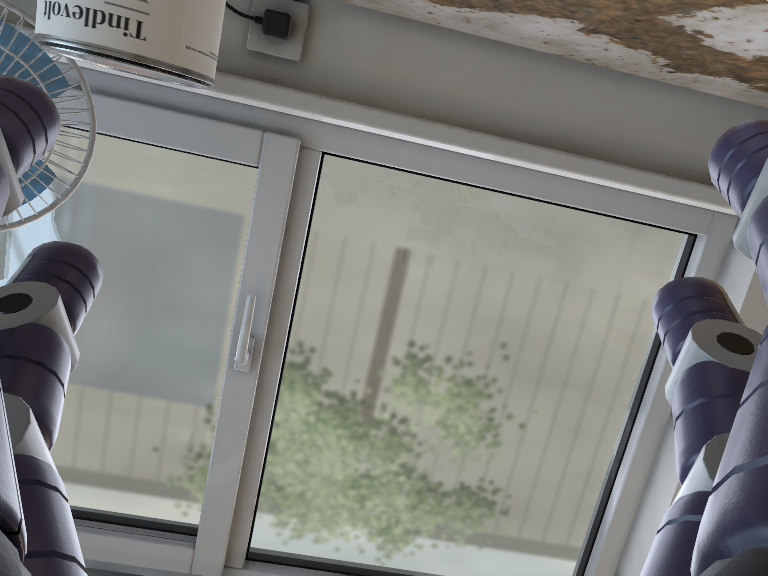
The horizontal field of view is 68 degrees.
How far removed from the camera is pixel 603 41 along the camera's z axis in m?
0.766

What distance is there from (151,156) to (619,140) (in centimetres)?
221.7

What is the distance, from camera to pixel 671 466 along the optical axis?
1143 mm

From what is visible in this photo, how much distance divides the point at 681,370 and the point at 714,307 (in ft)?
0.091

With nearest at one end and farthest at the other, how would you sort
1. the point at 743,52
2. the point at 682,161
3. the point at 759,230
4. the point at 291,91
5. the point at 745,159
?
the point at 759,230, the point at 745,159, the point at 743,52, the point at 291,91, the point at 682,161

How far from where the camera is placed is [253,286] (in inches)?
41.03

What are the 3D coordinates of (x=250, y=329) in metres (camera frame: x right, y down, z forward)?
(-0.236, 0.073, 1.015)

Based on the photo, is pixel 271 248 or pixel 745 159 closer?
pixel 745 159

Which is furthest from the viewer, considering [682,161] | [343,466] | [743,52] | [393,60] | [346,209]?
[343,466]

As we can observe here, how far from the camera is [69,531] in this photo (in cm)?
12.6

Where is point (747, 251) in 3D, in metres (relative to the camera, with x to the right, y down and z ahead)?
(0.098, -0.010, 0.155)

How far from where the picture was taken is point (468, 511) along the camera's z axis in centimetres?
310.9

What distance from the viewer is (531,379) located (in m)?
2.956

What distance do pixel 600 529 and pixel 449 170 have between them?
850 millimetres

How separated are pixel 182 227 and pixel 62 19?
2.303m

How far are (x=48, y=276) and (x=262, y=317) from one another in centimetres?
87.3

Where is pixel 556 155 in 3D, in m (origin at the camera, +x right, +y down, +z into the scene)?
(0.270, -0.207, 0.898)

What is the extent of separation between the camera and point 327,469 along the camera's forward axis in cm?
300.4

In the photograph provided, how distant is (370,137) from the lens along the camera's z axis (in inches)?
40.01

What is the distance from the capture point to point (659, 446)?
1192 millimetres

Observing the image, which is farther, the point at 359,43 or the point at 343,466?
the point at 343,466

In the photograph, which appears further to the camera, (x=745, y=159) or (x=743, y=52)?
(x=743, y=52)

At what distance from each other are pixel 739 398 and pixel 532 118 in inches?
33.69
